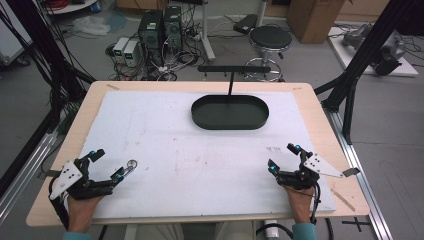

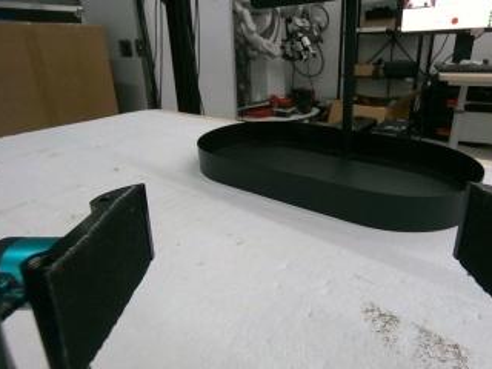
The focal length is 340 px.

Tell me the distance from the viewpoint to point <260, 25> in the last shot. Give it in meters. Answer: 2.71
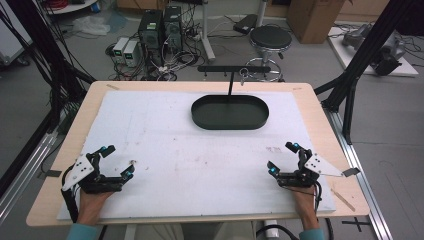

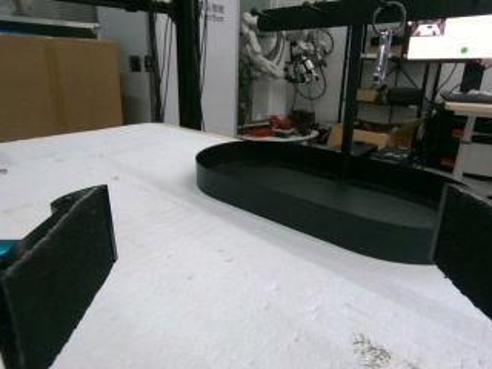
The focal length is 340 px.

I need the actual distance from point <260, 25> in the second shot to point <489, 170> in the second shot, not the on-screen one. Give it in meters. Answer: 2.70
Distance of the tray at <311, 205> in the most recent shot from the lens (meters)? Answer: 0.27
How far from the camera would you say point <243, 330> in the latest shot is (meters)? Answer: 0.18
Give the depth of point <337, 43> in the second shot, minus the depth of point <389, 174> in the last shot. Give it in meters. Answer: 2.90
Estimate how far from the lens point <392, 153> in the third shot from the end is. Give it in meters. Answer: 0.37
